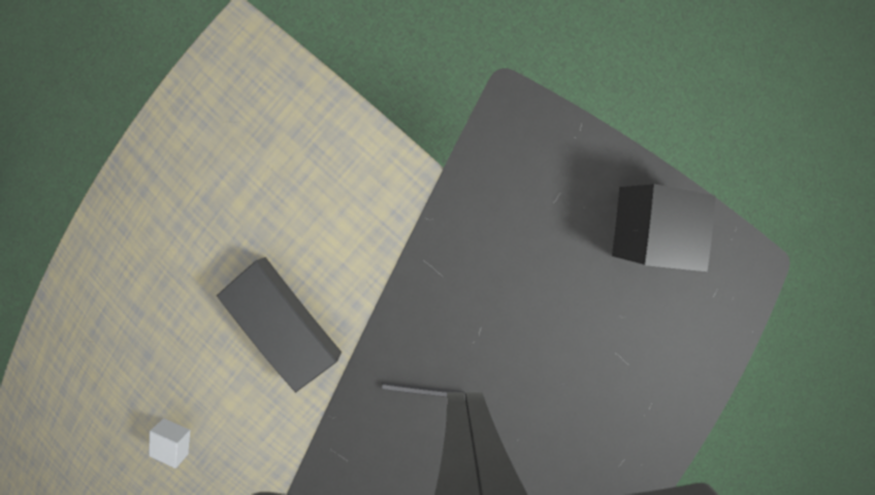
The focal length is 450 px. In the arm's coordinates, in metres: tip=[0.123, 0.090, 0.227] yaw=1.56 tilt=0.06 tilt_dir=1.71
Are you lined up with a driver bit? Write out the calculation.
Driver bit: pixel (417, 389)
Spot straight below the gripper: (435, 293)
Offset right in the picture ≈ -0.015 m
Offset up in the picture ≈ -0.084 m
Picture right, in the arm's axes = (cos(yaw), sin(yaw)) = (cos(1.56), sin(1.56)) = (0.011, 1.000)
Picture up, in the arm's axes = (-sin(yaw), cos(yaw)) = (-1.000, 0.011)
Move = offset right × picture right + offset up × picture up = -0.015 × (0.011, 1.000) + (-0.084) × (-1.000, 0.011) = (0.084, -0.016) m
New position = tip + move = (0.123, 0.090) + (0.084, -0.016) = (0.207, 0.074) m
Distance to move = √(0.084² + (-0.016)²) = 0.086 m
Lined up (within 0.02 m)? 0.086 ≥ 0.02, so no
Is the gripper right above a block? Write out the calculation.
Block: pixel (279, 324)
Spot straight below the gripper: (435, 293)
Offset right in the picture ≈ -0.127 m
Offset up in the picture ≈ -0.022 m
Picture right, in the arm's axes = (cos(yaw), sin(yaw)) = (cos(1.56), sin(1.56)) = (0.011, 1.000)
Picture up, in the arm's axes = (-sin(yaw), cos(yaw)) = (-1.000, 0.011)
Move = offset right × picture right + offset up × picture up = -0.127 × (0.011, 1.000) + (-0.022) × (-1.000, 0.011) = (0.021, -0.127) m
New position = tip + move = (0.123, 0.090) + (0.021, -0.127) = (0.144, -0.037) m
Distance to move = √(0.021² + (-0.127)²) = 0.129 m
Lined up (within 0.02 m)? 0.129 ≥ 0.02, so no
